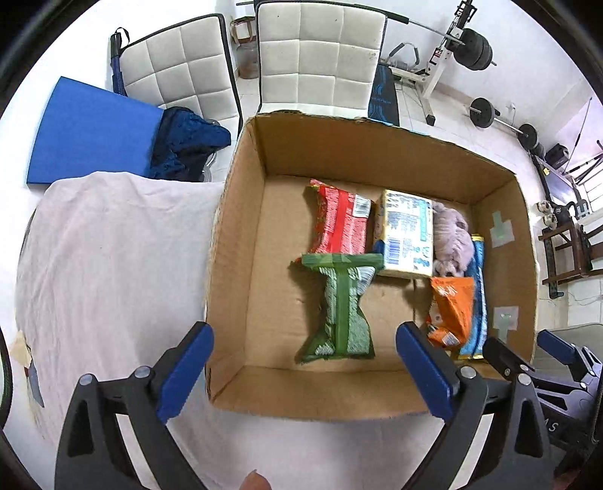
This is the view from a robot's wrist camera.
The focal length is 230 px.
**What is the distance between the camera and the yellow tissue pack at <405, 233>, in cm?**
Estimated at 24.7 cm.

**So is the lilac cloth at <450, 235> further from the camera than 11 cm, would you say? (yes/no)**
yes

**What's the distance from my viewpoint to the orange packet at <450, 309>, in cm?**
The camera is 21.3 cm from the orange packet at <450, 309>.

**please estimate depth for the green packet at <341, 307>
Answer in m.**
The depth is 0.221 m.

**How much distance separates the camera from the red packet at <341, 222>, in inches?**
It's roughly 10.2 in from the lens.

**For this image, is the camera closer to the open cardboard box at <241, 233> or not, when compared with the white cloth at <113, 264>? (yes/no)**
yes

